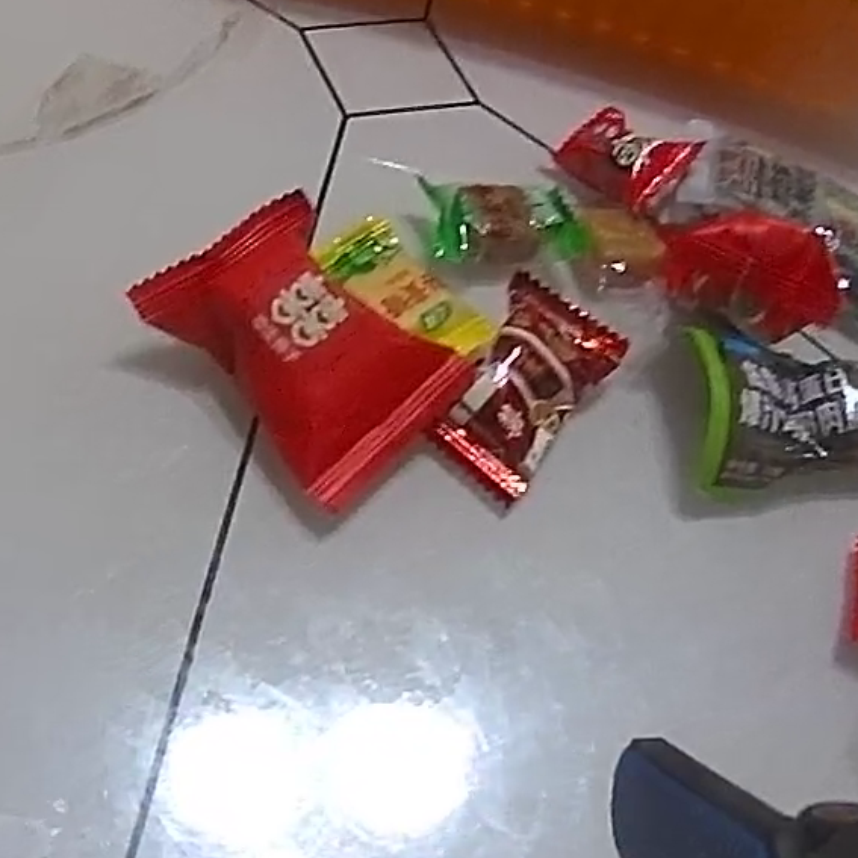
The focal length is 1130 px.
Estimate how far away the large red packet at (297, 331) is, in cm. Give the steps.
Physical span ≈ 6.5 cm
Endpoints: (216, 242), (406, 453)
Span in the image = √((406 − 216)² + (453 − 242)²) = 284 px
Depth = focal length × physical span / span in the image = 1130 × 6.5 / 284 = 25.9 cm
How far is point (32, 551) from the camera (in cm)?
24.4
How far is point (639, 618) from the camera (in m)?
0.251
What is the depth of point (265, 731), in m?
0.229
